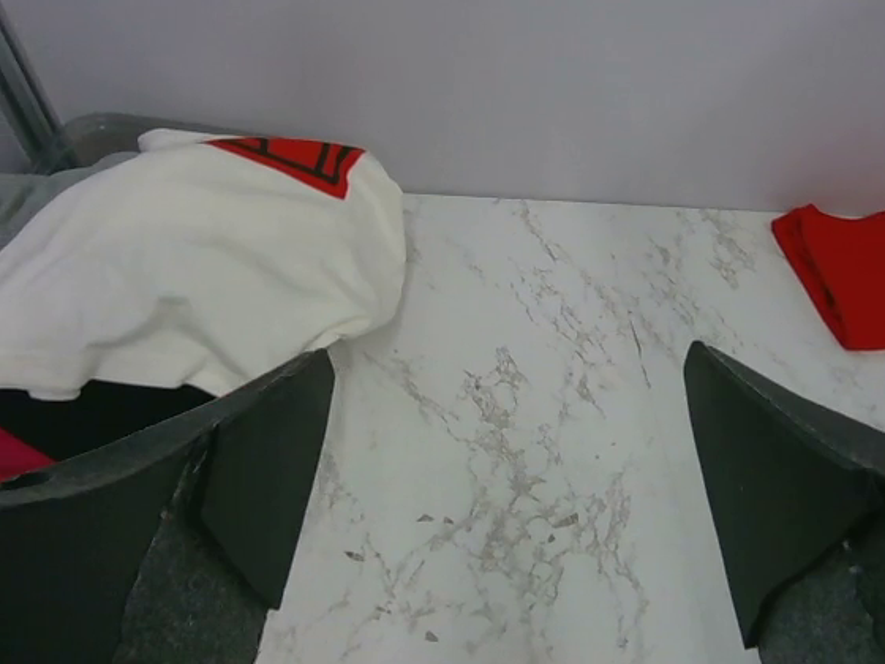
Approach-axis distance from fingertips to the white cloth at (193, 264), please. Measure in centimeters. The white cloth at (193, 264) is 22.9 centimeters ahead.
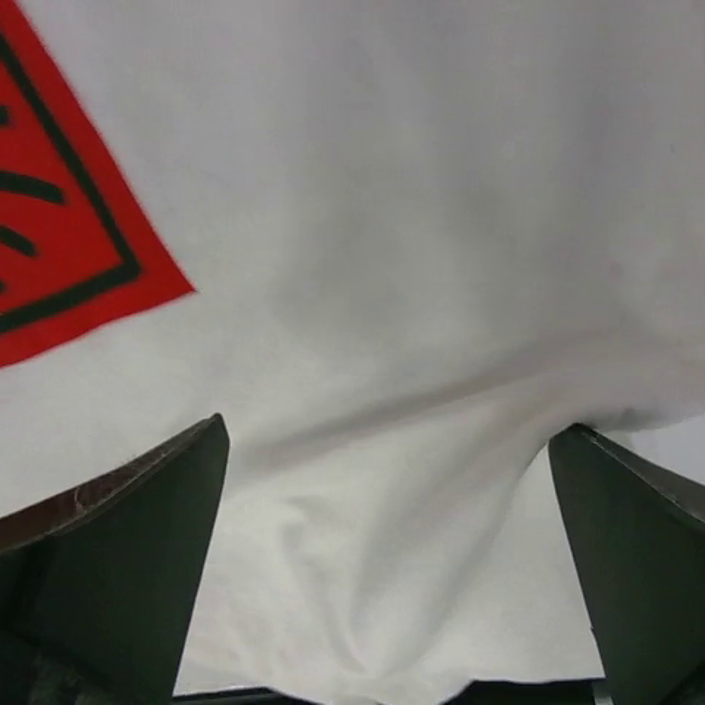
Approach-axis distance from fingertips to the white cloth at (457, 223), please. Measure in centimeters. The white cloth at (457, 223) is 4.9 centimeters ahead.
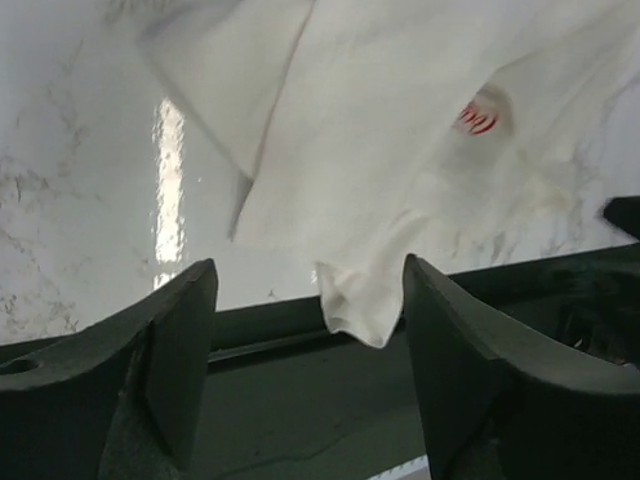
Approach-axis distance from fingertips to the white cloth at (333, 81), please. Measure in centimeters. The white cloth at (333, 81) is 15.0 centimeters ahead.
